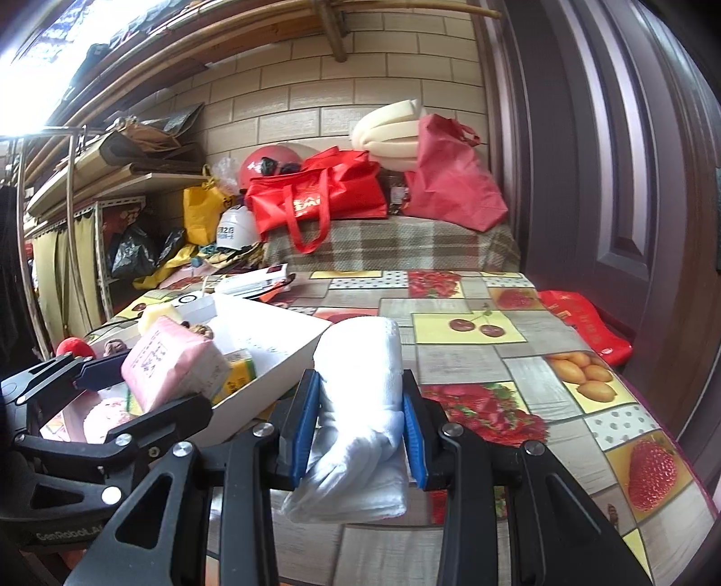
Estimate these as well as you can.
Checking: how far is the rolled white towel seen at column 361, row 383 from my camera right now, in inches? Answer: around 4.0 in
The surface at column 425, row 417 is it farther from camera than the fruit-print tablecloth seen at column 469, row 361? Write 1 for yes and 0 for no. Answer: 0
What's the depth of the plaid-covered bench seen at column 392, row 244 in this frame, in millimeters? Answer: around 735 mm
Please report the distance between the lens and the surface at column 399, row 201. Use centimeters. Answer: around 85.6 cm
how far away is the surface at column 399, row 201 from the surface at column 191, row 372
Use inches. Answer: around 34.0 in
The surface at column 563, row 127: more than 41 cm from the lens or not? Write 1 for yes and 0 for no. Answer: 1
